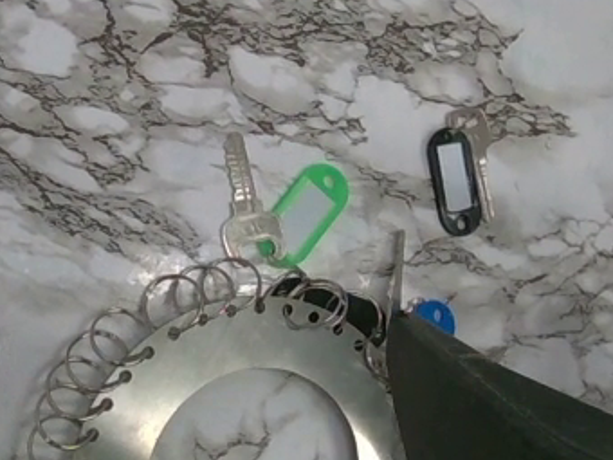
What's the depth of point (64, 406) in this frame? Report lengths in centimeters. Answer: 23.6
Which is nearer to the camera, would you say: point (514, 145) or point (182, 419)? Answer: point (182, 419)
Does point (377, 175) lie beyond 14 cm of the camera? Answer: yes
